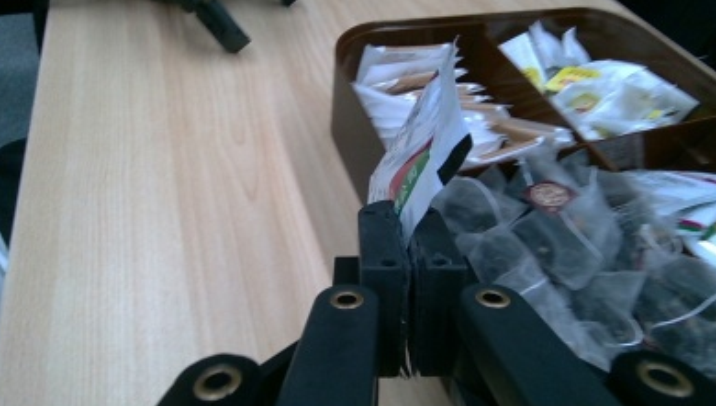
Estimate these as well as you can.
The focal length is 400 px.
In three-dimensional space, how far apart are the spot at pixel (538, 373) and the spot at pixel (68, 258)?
Just about 23.7 cm.
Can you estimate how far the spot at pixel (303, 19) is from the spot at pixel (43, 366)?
It comes to 32.9 cm.
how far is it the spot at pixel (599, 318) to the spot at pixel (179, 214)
Just about 22.0 cm.
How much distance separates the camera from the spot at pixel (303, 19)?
Roughly 37.7 cm.
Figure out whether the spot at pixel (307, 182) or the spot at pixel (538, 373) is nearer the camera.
The spot at pixel (538, 373) is closer to the camera.
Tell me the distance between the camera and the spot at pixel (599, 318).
It's 16.4 cm away.
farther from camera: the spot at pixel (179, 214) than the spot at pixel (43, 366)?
yes
